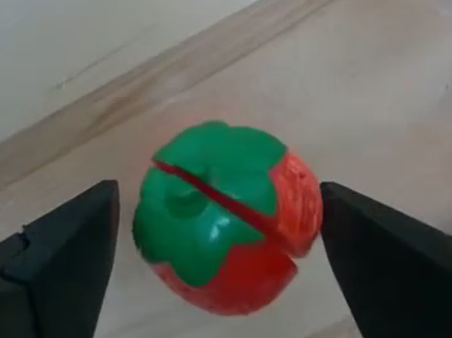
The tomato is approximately 3.8 cm in width.
